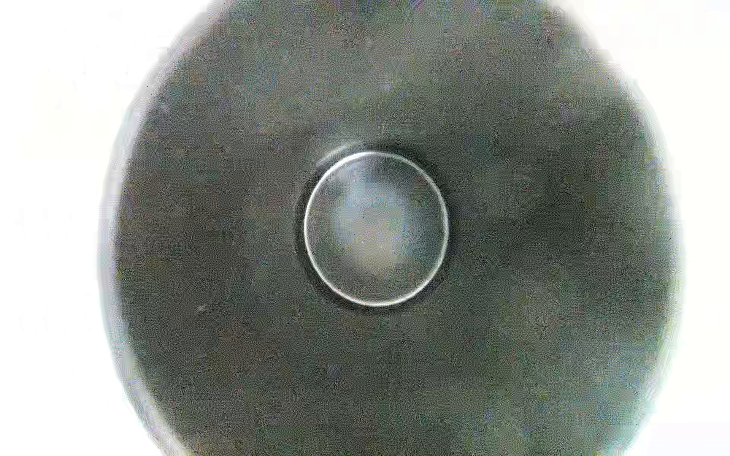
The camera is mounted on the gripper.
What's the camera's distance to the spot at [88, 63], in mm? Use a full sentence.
The spot at [88, 63] sits 147 millimeters from the camera.
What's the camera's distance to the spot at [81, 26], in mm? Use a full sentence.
The spot at [81, 26] sits 146 millimeters from the camera.
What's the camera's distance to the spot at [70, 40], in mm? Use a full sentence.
The spot at [70, 40] sits 147 millimeters from the camera.
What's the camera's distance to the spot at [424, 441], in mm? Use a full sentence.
The spot at [424, 441] sits 80 millimeters from the camera.
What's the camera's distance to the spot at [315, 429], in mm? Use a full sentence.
The spot at [315, 429] sits 71 millimeters from the camera.
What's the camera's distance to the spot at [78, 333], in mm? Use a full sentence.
The spot at [78, 333] sits 151 millimeters from the camera.
